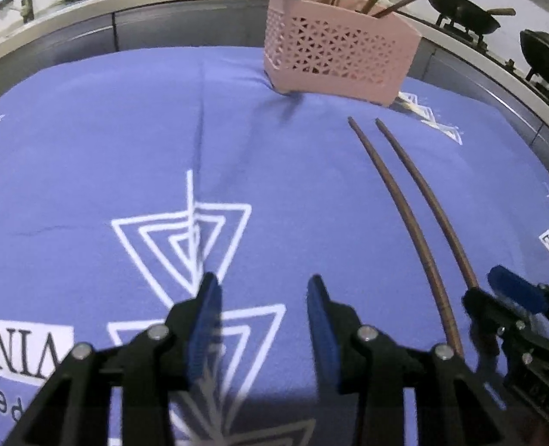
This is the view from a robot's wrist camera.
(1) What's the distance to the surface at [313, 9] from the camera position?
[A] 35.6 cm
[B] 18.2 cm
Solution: [B] 18.2 cm
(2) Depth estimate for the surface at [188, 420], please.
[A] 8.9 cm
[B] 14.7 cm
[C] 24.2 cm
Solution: [A] 8.9 cm
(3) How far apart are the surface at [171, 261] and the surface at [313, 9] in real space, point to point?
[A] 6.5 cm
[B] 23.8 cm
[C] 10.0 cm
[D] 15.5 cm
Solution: [B] 23.8 cm
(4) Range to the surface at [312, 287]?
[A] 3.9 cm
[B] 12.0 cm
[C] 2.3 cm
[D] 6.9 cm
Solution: [B] 12.0 cm
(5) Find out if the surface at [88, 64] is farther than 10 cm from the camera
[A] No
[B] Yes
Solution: [B] Yes
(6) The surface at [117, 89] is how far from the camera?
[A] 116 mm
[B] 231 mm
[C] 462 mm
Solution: [B] 231 mm
